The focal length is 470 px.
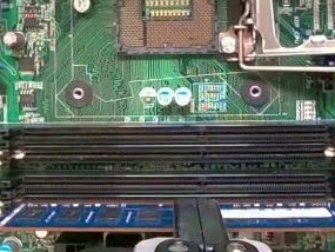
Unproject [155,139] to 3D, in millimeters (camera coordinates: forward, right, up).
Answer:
(194, -5, -5)

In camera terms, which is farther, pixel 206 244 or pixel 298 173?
pixel 298 173

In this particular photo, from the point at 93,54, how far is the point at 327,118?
0.102 metres

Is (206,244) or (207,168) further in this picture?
(207,168)

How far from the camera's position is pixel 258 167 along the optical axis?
194 mm

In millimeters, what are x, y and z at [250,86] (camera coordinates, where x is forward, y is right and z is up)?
(195, 35, 17)

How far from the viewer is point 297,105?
195 mm

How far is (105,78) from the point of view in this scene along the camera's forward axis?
0.647 ft

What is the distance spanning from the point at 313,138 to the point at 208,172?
4.5 cm

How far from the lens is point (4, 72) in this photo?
0.199 m

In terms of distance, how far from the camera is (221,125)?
19.2 centimetres

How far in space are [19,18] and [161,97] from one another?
7.0 centimetres

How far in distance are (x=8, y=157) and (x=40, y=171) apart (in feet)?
0.049

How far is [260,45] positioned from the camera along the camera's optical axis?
0.188 m

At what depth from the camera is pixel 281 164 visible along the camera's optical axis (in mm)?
194

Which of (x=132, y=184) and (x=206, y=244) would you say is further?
(x=132, y=184)

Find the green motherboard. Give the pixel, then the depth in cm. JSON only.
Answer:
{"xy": [81, 36], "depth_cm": 19.6}

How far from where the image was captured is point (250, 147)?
0.193m
